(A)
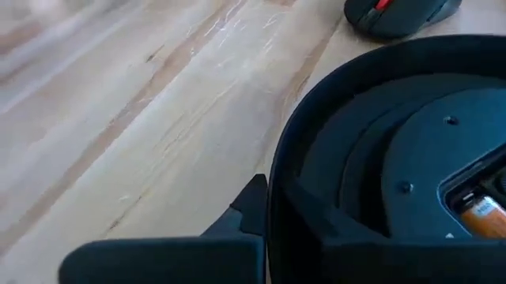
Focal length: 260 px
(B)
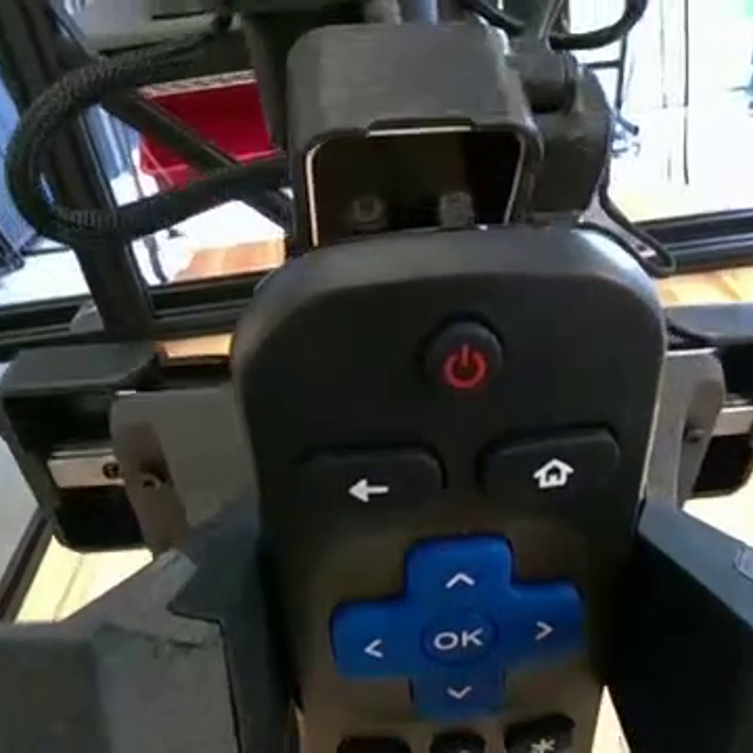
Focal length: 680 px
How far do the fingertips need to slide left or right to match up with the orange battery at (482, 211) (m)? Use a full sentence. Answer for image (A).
In the left-right direction, the orange battery at (482, 211) is displaced from the claw by 0.072 m to the right.
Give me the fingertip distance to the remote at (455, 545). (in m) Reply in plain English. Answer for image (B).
Straight-line range from the fingertips to the remote at (455, 545): 0.037 m.
